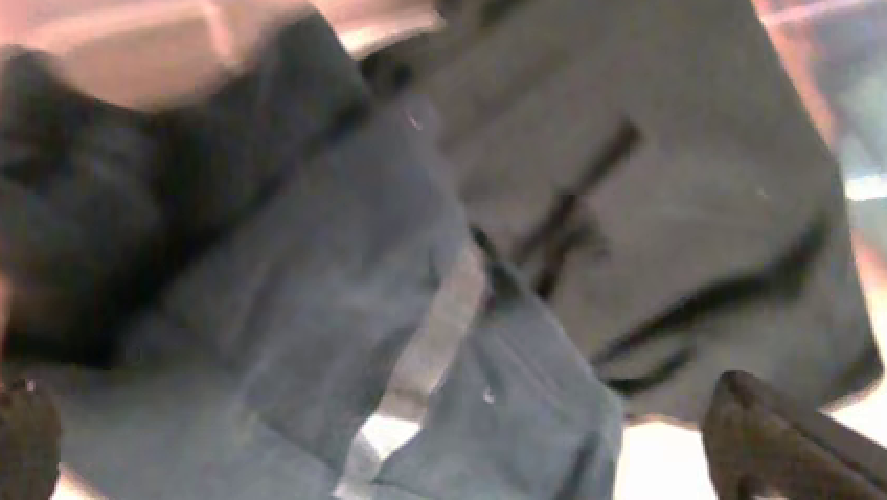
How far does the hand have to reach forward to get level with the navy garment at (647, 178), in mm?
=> about 150 mm
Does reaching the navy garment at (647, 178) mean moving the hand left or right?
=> right
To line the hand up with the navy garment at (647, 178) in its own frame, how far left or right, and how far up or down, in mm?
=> right: 103 mm, down: 39 mm
